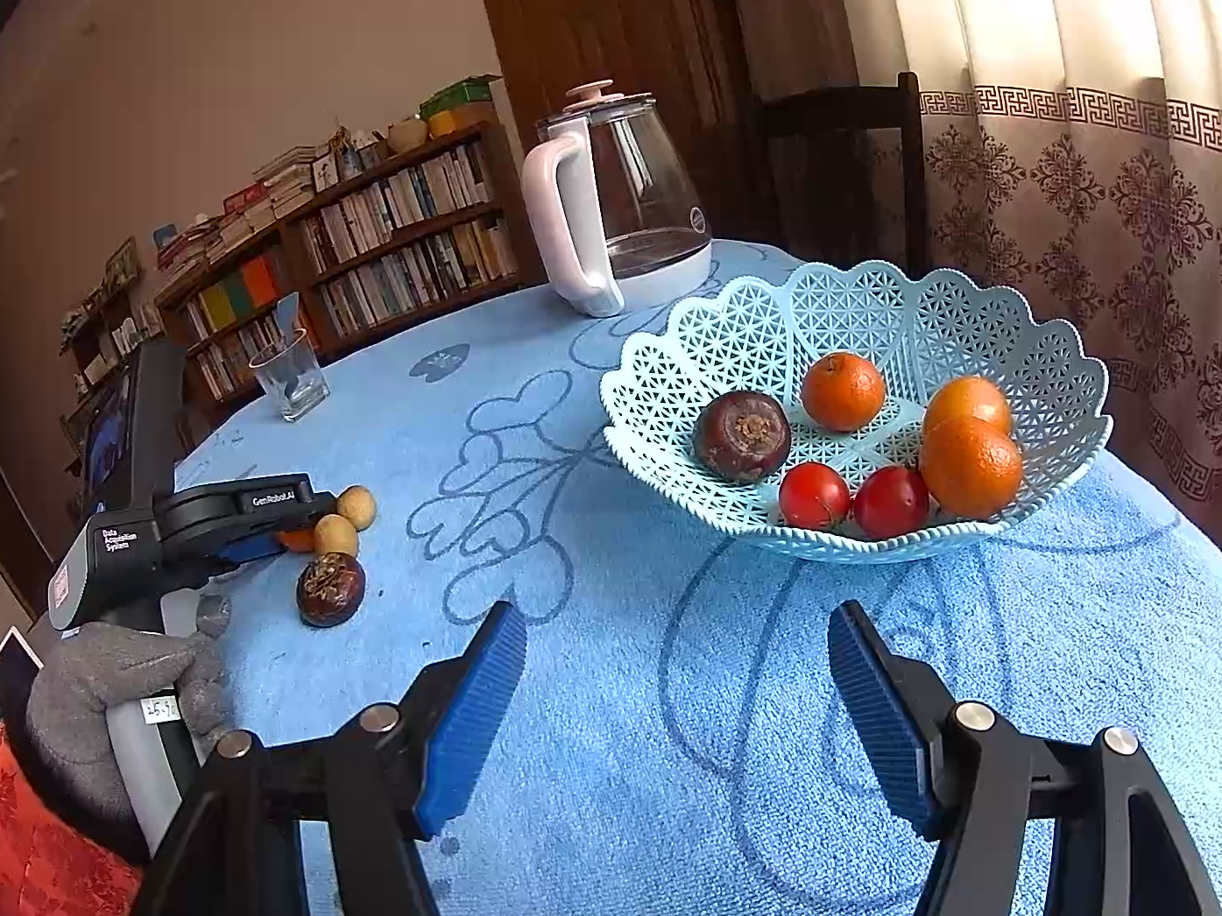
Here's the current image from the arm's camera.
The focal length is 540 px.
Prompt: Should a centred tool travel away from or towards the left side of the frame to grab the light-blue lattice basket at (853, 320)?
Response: Away from

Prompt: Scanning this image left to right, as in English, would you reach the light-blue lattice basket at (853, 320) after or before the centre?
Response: After

